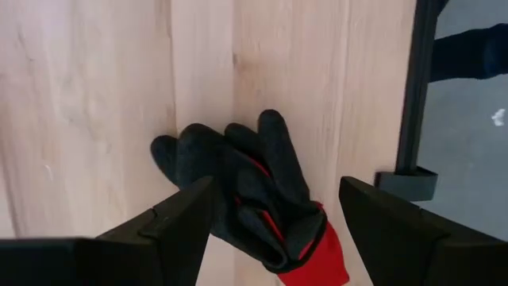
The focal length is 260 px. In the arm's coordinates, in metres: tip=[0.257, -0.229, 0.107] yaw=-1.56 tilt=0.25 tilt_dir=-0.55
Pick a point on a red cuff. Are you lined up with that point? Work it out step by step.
Red cuff: pixel (319, 260)
Where the gripper would land: (254, 154)
Error right in the image: about 0.045 m
Error up in the image: about -0.076 m
Image right, in the arm's axes = (cos(yaw), sin(yaw)) = (cos(-1.56), sin(-1.56)) = (0.011, -1.000)
Image up, in the arm's axes = (-sin(yaw), cos(yaw)) = (1.000, 0.011)
Move = error right * image right + error up * image up = 0.045 * (0.011, -1.000) + (-0.076) * (1.000, 0.011) = (-0.076, -0.046) m
Target = tip + move = (0.257, -0.229) + (-0.076, -0.046) = (0.181, -0.275) m
Length of the move = sqrt((-0.076)^2 + (-0.046)^2) = 0.089 m
Lined up (within 0.02 m)? 0.089 >= 0.02, so no
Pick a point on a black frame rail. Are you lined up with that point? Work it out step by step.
Black frame rail: pixel (413, 88)
Where the gripper would land: (254, 154)
Error right in the image: about 0.147 m
Error up in the image: about 0.052 m
Image right, in the arm's axes = (cos(yaw), sin(yaw)) = (cos(-1.56), sin(-1.56)) = (0.011, -1.000)
Image up, in the arm's axes = (-sin(yaw), cos(yaw)) = (1.000, 0.011)
Move = error right * image right + error up * image up = 0.147 * (0.011, -1.000) + 0.052 * (1.000, 0.011) = (0.054, -0.146) m
Target = tip + move = (0.257, -0.229) + (0.054, -0.146) = (0.311, -0.375) m
Length of the move = sqrt(0.054^2 + (-0.146)^2) = 0.156 m
Lined up (within 0.02 m)? 0.156 >= 0.02, so no
